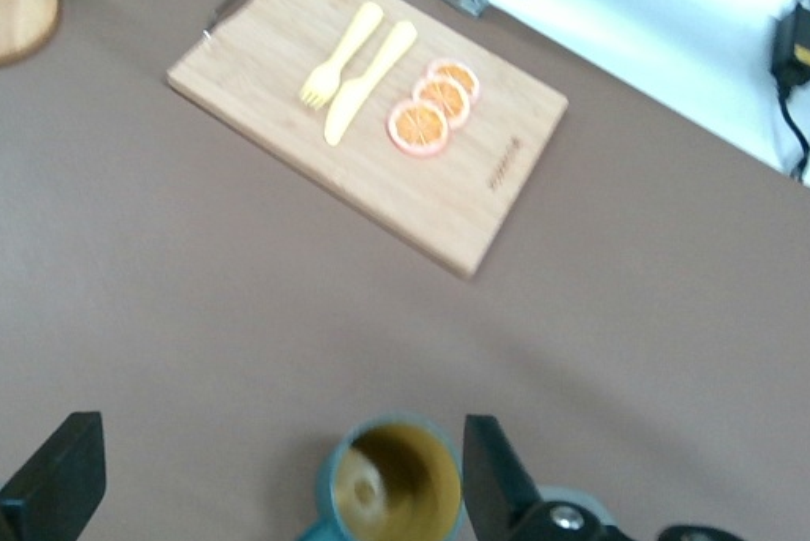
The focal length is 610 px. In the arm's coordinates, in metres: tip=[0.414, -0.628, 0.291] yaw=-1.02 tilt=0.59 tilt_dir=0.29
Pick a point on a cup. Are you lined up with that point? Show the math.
Cup: pixel (388, 480)
Where the gripper would land: (237, 503)
Error right in the picture ≈ 0.107 m
Error up in the picture ≈ 0.014 m
Picture right, in the arm's axes = (cos(yaw), sin(yaw)) = (cos(-1.02), sin(-1.02)) = (0.523, -0.852)
Picture up, in the arm's axes = (-sin(yaw), cos(yaw)) = (0.852, 0.523)
Move = error right * picture right + error up * picture up = 0.107 * (0.523, -0.852) + 0.014 * (0.852, 0.523) = (0.068, -0.084) m
Goal = tip + move = (0.414, -0.628) + (0.068, -0.084) = (0.482, -0.712) m
Distance to move = sqrt(0.068^2 + (-0.084)^2) = 0.108 m
Lined up (within 0.02 m)? 0.108 >= 0.02, so no
